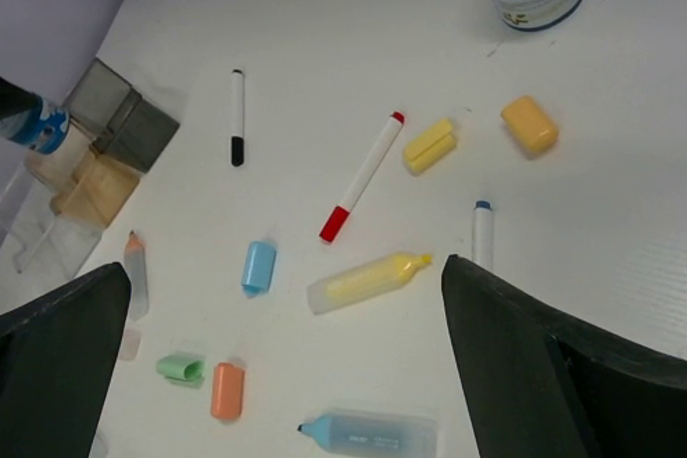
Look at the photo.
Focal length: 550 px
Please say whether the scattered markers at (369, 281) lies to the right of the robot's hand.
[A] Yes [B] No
[A]
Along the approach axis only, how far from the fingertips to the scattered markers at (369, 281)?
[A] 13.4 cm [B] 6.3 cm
[A]
